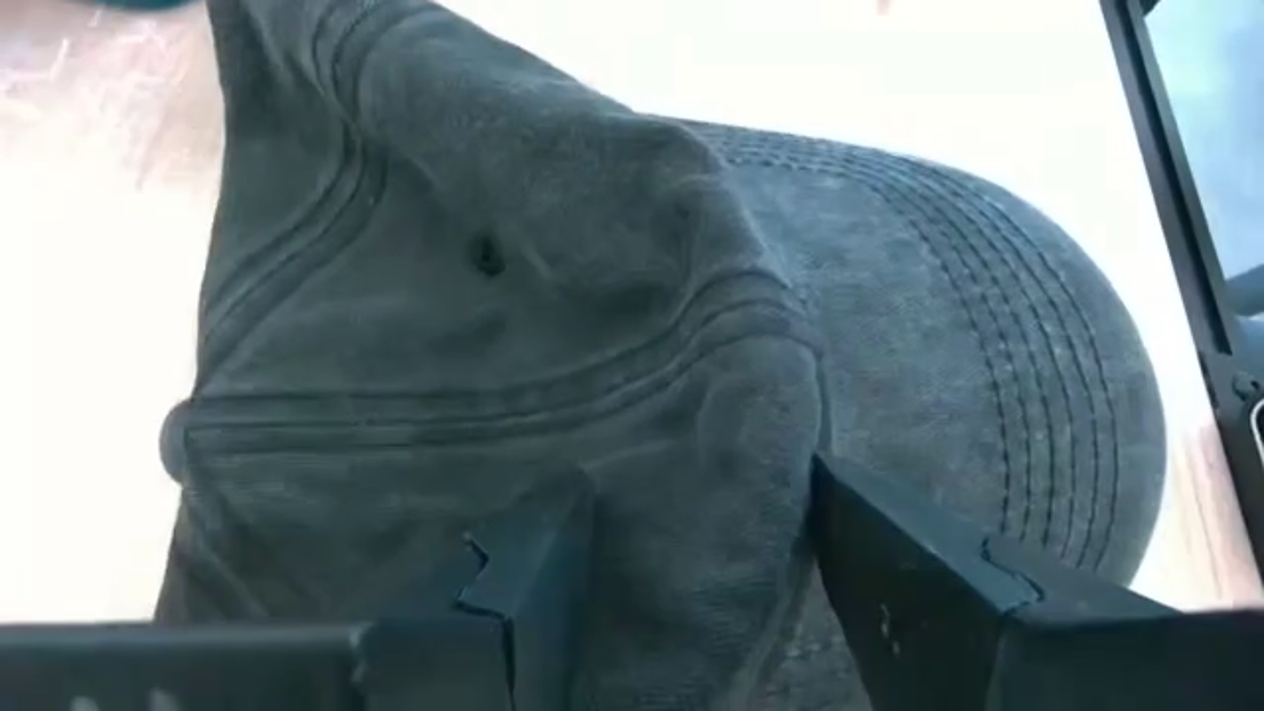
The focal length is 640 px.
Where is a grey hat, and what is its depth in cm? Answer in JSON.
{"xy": [538, 277], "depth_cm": 11.3}
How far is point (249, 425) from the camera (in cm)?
11.0
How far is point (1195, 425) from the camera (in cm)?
16.4
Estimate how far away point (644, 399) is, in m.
0.103
